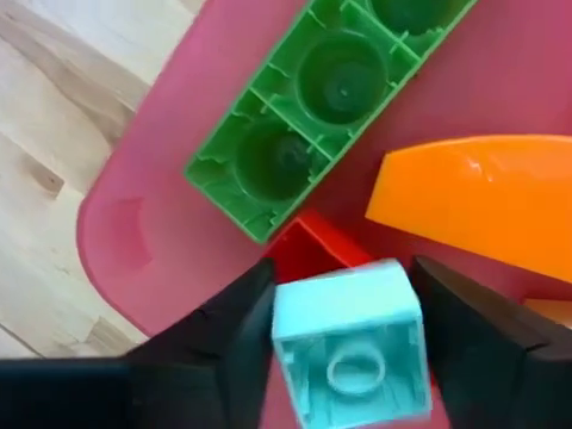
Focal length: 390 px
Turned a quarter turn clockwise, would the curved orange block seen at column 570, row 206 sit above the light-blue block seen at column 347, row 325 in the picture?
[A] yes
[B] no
B
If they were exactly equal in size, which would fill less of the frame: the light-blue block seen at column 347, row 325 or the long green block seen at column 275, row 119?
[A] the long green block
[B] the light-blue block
A
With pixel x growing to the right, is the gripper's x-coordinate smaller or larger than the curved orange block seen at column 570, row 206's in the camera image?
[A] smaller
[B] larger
A
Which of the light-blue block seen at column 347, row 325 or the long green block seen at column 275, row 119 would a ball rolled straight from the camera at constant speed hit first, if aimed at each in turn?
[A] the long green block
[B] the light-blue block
B
